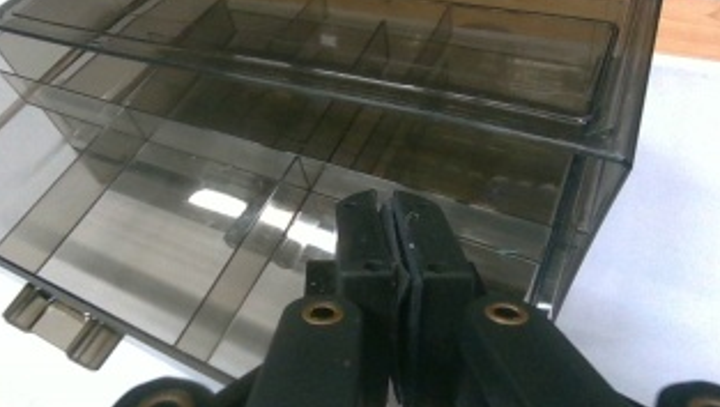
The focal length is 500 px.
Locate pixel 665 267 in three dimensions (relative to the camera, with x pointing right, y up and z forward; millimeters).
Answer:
(124, -26, 209)

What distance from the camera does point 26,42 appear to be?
0.193 meters

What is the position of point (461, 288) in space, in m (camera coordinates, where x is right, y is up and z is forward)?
(0.015, -0.013, 0.077)

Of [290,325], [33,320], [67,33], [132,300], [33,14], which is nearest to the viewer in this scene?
[290,325]

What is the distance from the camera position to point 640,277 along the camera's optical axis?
20.7 centimetres

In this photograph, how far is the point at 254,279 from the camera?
0.226 m

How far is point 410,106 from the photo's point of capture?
13.7cm

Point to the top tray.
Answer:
[307,37]

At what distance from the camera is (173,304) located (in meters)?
0.223

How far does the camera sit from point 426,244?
0.086 metres

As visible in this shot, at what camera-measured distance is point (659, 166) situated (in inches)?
9.45

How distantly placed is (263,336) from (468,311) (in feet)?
0.502

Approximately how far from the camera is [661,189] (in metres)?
0.232

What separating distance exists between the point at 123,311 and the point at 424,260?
190 millimetres

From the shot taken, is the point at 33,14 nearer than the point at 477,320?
No

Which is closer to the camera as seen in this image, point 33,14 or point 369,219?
point 369,219

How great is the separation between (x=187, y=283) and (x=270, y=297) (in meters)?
0.042

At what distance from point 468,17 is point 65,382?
24.1cm
